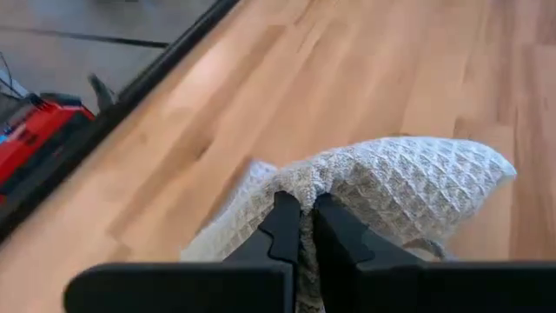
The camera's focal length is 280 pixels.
1. closer one? the surface at (109, 57) / the surface at (197, 152)
surface at (197, 152)
2. Need the farther of the surface at (20, 212) and the surface at (152, 43) from the camera.
surface at (152, 43)
3. Would the surface at (495, 19) be more than 27in from the camera in this shot? Yes or no?
no
4. How far off is the surface at (109, 57) from the surface at (197, 152)? (Unit: inches) Round it. Number only.
111
